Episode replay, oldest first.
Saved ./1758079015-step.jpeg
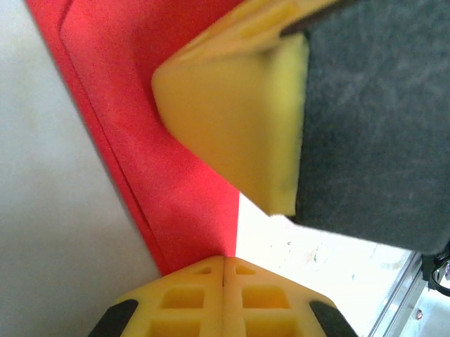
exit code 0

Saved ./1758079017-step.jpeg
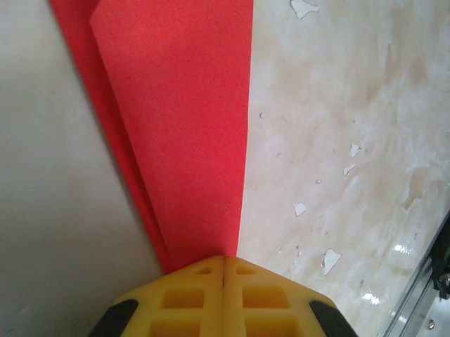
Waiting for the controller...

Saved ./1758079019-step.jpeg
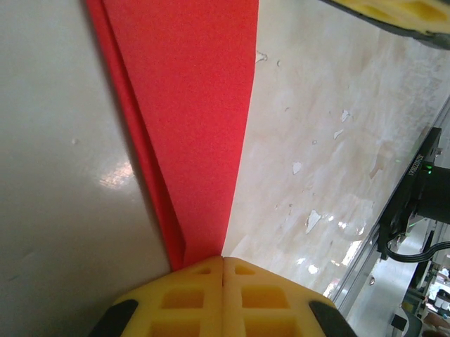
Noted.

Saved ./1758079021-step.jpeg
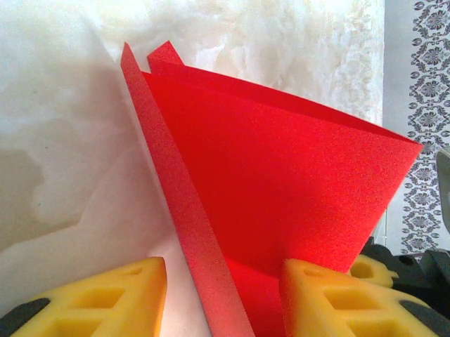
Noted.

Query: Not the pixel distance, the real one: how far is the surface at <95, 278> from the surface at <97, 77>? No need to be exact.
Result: 6 cm
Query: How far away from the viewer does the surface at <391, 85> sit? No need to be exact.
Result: 56 cm
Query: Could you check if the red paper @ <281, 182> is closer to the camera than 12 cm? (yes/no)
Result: Yes
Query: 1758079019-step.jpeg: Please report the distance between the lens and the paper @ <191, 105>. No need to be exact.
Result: 7 cm
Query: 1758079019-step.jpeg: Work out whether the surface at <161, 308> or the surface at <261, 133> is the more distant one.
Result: The surface at <261, 133>
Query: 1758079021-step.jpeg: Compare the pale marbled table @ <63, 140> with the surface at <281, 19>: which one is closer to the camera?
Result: The pale marbled table @ <63, 140>
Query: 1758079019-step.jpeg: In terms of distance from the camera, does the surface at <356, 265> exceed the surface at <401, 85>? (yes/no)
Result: Yes
